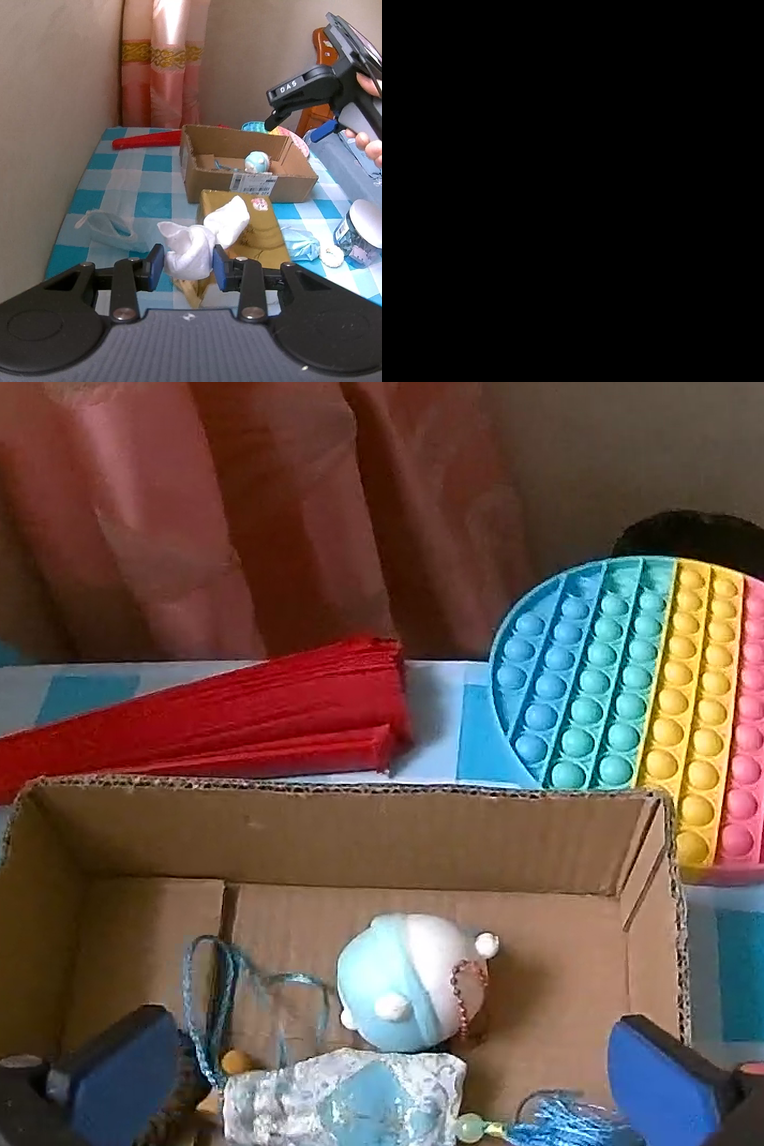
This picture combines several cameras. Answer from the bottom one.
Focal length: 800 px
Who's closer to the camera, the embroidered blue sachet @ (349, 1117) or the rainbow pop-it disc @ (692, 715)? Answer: embroidered blue sachet
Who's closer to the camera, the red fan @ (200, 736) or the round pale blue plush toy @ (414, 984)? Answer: round pale blue plush toy
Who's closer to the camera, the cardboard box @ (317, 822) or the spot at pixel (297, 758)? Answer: cardboard box @ (317, 822)
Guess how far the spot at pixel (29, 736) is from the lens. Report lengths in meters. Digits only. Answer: 0.364
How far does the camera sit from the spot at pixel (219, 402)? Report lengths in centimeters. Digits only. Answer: 44.3
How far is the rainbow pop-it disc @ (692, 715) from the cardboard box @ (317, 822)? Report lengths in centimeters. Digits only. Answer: 17.8
